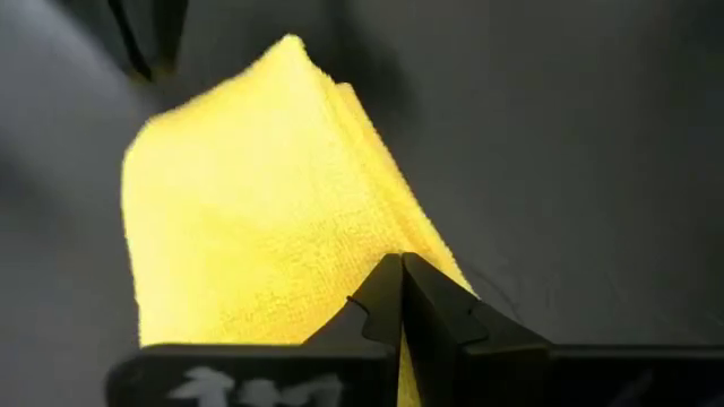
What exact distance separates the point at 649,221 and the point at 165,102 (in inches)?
8.69

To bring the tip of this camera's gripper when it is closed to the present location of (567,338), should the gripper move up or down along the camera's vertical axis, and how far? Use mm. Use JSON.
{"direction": "down", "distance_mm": 21}

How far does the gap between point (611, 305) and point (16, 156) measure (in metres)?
0.297

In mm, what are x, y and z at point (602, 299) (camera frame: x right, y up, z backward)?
(71, -28, -109)

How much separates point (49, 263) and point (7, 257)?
1.15 inches

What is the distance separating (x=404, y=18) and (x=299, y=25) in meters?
0.057

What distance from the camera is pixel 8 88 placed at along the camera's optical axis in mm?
241

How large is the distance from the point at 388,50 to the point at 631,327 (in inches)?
5.57

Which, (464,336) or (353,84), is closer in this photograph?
(464,336)

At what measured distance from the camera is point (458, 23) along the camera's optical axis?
0.166 meters

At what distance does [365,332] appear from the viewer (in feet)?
0.199

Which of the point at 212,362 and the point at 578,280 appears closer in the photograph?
the point at 212,362

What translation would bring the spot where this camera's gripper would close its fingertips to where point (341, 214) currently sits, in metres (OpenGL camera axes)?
(-0.018, 0.016, -0.009)

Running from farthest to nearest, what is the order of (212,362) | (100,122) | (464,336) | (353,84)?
(100,122), (353,84), (464,336), (212,362)

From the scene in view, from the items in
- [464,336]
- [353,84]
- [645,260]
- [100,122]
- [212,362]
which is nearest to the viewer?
[212,362]

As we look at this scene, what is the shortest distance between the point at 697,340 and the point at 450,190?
8.1 centimetres

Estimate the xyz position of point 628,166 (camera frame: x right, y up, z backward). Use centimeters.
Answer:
(8.9, 1.3, -12.3)

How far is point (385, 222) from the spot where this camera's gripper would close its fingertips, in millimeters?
15

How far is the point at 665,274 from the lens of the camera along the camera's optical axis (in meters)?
0.108

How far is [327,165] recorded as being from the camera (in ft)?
0.401

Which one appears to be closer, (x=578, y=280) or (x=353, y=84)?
(x=578, y=280)

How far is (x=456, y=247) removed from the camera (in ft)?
0.415

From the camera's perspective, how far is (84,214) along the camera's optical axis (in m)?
0.178

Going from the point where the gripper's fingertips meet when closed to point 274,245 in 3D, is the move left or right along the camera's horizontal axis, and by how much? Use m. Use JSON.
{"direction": "left", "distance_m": 0.041}

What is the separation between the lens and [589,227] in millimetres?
118

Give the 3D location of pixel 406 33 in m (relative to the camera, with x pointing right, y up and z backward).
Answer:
(0.020, 0.080, -0.171)

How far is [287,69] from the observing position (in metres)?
0.131
